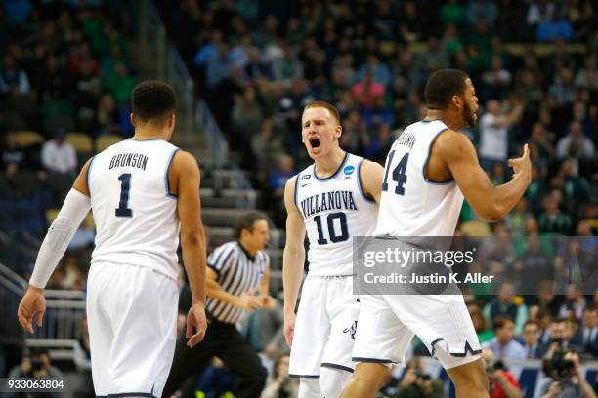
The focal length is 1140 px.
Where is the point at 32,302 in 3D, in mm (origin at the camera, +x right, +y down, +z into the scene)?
(-1782, 696, 7609)

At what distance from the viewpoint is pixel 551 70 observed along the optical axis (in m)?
22.7

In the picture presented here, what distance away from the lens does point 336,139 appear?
9148mm

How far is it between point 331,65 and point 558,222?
650 cm

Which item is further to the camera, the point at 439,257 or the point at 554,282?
the point at 554,282

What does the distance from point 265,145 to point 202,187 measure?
4.71 ft

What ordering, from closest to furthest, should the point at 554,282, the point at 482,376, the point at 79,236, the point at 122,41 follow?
the point at 482,376, the point at 554,282, the point at 79,236, the point at 122,41

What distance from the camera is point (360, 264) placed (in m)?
8.31

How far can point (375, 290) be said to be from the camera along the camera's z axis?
301 inches

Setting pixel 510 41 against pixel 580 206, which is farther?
pixel 510 41

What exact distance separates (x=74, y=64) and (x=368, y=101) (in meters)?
5.64

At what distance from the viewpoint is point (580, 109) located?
20.9 m

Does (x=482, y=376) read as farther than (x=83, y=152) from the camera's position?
No

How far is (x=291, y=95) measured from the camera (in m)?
21.1

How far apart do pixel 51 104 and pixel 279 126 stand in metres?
4.27

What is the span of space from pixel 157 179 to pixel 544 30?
1802cm

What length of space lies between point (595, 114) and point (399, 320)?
47.7ft

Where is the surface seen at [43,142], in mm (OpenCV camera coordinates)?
(-4550, -1001, 20250)

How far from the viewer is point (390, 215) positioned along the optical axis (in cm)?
767

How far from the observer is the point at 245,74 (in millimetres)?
22125

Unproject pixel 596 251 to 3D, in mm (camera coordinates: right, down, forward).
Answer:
(3659, 643, 13984)

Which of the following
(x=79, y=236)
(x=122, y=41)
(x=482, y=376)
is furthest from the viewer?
(x=122, y=41)

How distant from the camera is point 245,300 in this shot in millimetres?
10797
